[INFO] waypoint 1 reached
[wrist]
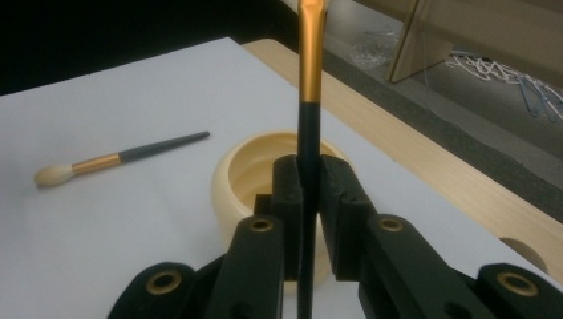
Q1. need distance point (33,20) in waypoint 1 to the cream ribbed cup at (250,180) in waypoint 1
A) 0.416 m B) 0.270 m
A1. A

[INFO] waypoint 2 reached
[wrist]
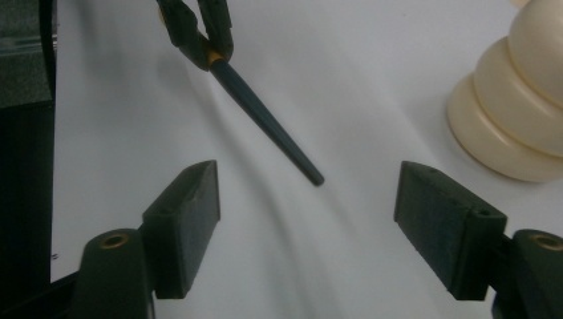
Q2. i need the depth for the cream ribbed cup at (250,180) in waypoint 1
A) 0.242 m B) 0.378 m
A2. A

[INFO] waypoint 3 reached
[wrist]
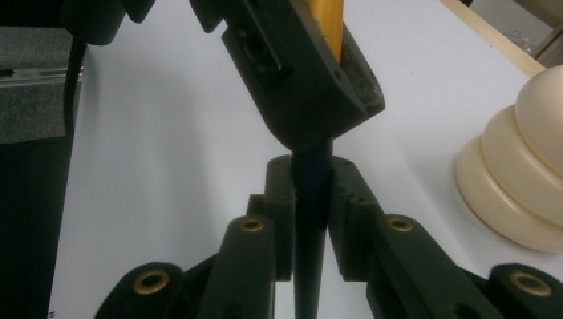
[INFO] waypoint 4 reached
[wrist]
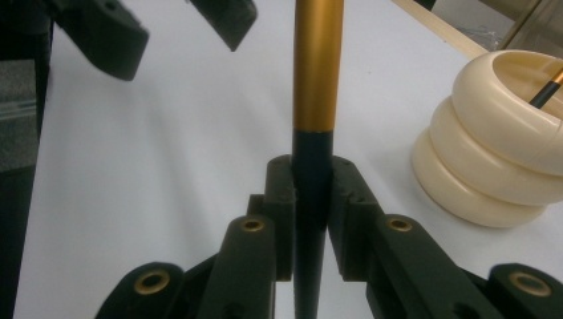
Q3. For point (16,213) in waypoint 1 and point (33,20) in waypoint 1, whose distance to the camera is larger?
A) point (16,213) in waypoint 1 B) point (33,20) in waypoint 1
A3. B

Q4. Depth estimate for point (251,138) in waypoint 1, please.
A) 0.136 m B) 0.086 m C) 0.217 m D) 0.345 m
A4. C

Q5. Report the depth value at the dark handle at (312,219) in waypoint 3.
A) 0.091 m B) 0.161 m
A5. A

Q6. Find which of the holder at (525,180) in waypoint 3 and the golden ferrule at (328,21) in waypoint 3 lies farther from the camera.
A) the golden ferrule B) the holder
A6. B

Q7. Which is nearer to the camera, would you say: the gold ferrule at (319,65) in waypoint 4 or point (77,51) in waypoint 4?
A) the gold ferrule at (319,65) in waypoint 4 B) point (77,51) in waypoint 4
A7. A

